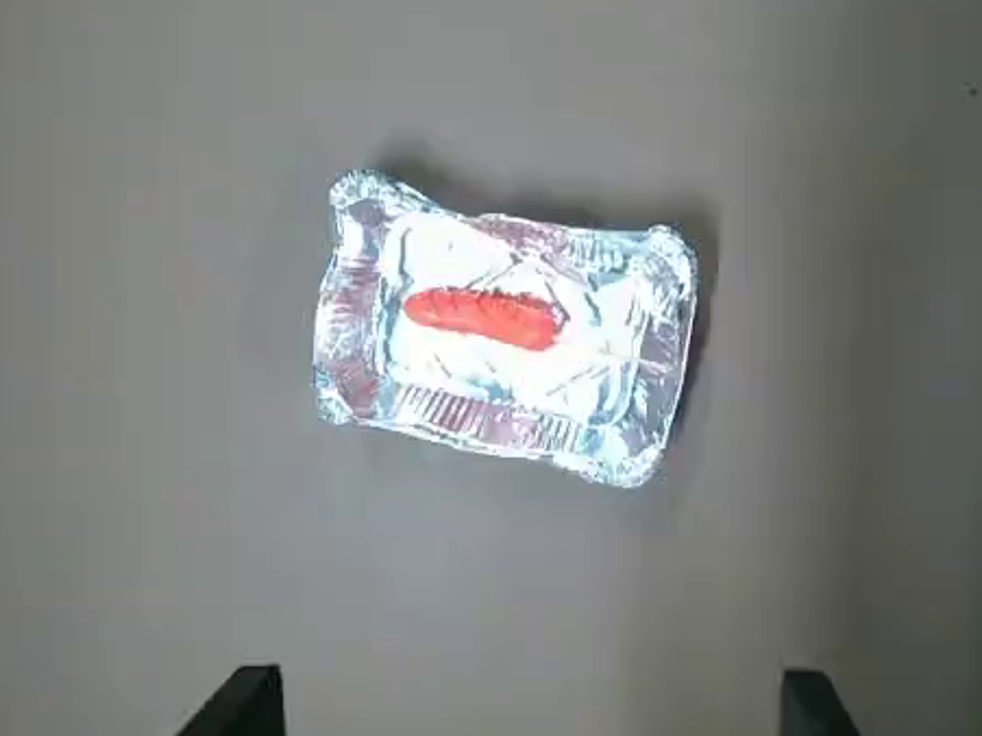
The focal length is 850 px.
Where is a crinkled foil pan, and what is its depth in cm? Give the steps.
Position in the image: (649, 382)
Opposite edges: (319, 297), (686, 364)
Apparent span = sqrt((686 - 319)**2 + (364 - 297)**2) = 373 px
True span ~ 23.0 cm
Depth = focal length * true span / apparent span = 850 * 23.0 / 373 = 52.4 cm
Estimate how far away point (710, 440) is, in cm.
56.1
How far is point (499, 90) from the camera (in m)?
0.526
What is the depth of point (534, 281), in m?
0.529
